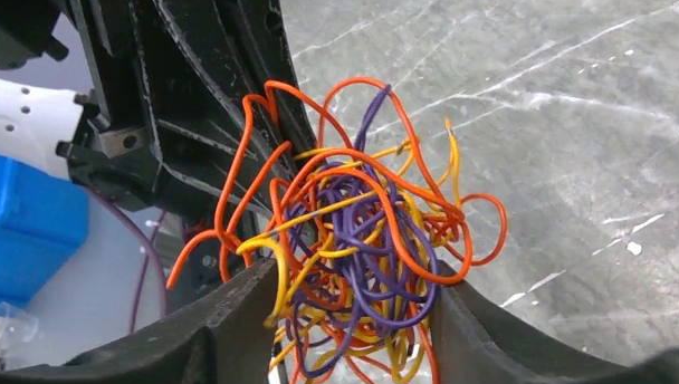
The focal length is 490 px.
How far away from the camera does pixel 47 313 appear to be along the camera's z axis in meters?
0.693

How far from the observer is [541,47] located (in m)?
0.338

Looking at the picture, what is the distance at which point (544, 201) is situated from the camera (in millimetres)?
293

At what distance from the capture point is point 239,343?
10.1 cm

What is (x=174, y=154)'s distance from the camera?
0.675 ft

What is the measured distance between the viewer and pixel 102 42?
0.182 metres

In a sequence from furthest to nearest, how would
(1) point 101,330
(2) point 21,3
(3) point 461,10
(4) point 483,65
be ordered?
(1) point 101,330 → (3) point 461,10 → (4) point 483,65 → (2) point 21,3

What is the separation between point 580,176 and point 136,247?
503 mm

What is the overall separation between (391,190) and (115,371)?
0.305 feet

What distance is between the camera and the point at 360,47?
18.58 inches

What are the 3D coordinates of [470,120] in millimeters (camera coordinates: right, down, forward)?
(97, -53, 353)

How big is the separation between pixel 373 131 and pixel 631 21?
202 mm

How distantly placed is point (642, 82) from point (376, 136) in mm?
198

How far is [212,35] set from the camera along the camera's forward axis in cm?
16.9

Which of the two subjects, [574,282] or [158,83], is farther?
[574,282]

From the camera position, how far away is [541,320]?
0.267 metres

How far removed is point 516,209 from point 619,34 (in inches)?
5.19

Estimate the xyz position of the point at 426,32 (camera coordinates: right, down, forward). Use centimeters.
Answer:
(7.6, -13.8, 42.1)

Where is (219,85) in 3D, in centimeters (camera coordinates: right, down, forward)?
(-4.1, -3.7, 17.0)

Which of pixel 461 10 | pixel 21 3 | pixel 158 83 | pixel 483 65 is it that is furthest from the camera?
pixel 461 10

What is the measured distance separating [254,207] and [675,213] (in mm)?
216

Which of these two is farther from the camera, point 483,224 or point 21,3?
point 483,224

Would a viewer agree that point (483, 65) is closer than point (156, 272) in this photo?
Yes
